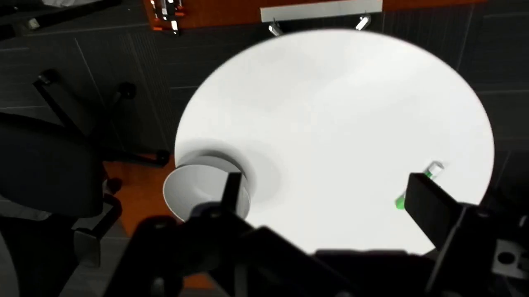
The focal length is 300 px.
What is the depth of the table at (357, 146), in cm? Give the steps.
Physical span ≈ 56.2 cm
Edge pixels: (187, 104), (489, 179)
Span in pixels = √((489 - 187)² + (179 - 104)²) = 311 px
Depth = focal length × physical span / span in pixels = 300 × 56.2 / 311 = 54.2 cm
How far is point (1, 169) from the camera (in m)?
1.164
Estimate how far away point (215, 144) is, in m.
0.589
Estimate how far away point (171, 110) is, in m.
1.473
